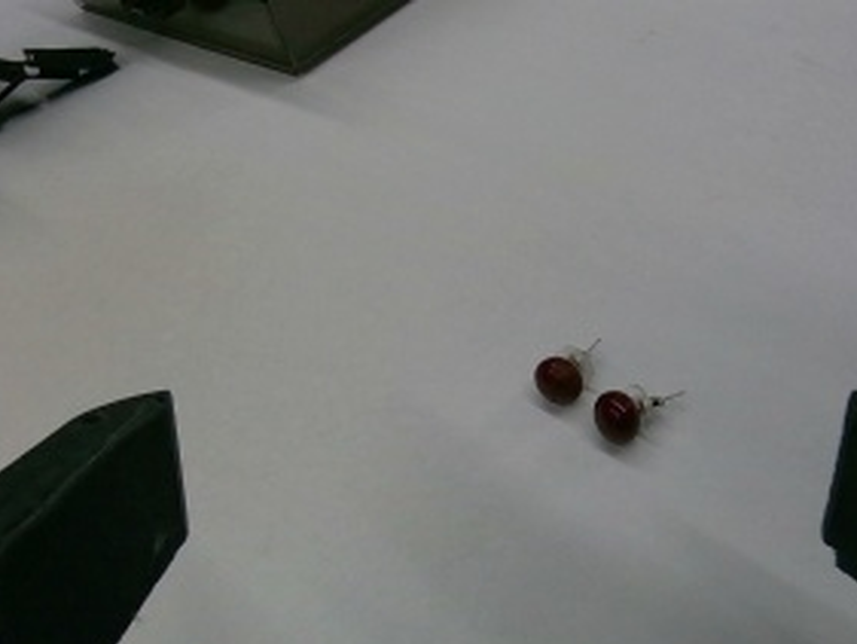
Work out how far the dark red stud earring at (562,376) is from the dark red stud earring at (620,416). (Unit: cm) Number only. 1.6
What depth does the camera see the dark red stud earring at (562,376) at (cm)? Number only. 14.8
